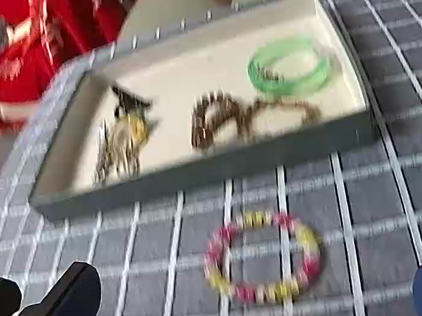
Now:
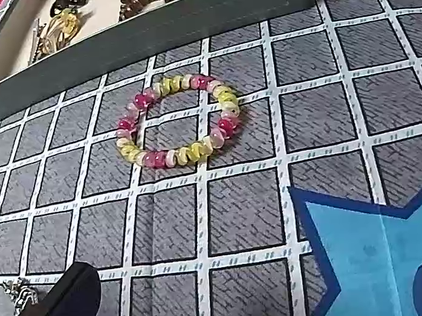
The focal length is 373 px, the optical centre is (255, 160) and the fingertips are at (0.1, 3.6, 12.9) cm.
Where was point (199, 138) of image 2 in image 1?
[284, 277]
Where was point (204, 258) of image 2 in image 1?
out of view
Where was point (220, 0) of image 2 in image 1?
[295, 141]
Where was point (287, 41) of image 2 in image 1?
[358, 181]
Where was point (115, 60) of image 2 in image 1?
[192, 183]
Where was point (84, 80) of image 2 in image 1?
[159, 195]
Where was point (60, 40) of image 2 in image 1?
[129, 148]
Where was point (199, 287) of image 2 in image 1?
out of view
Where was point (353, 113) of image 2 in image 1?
[418, 256]
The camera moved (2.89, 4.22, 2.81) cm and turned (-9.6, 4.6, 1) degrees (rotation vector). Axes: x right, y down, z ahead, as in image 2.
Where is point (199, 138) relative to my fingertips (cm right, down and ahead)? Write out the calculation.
Match in image 1: (284, 277)
Lens distortion: small
Corrected for the turn = (284, 277) rotated by (9.6, -4.6, -1) degrees = (255, 211)
Disparity in y = 211 − 138 = 73 px
Pixels from centre = 211 − 160 = 51 px
Depth = (focal length × move down − pixels from centre × move ahead) / disparity = (373 × 4.22 − 51 × 2.81) / 73 = (1574.06 − 143.31) / 73 = 1430.75 / 73 = 19.6 cm
Right of the camera = (x − centre x) × depth / focal length = (199 − 255) × 19.6 / 373 = -2.9 cm
Down from the camera = (y − centre y) × depth / focal length = (138 − 160) × 19.6 / 373 = -1.2 cm
From the fingertips = (right, down, depth) − fingertips = (-2.9, -1.2, 19.6) − (0.1, 3.6, 12.9) = (-3.0, -4.8, 6.7) cm
Would the fingertips close on that exact spot? no
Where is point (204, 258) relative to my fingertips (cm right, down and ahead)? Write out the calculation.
Match in image 1: out of view, so can't triangulate
Estimated depth ≈ 15.7 cm
Right of the camera ≈ -2.2 cm
Down from the camera ≈ 4.3 cm
From the fingertips = (right, down, depth) − fingertips = (-2.2, 4.3, 15.7) − (0.1, 3.6, 12.9) = (-2.3, 0.7, 2.8) cm
Would the fingertips close on that exact spot? no
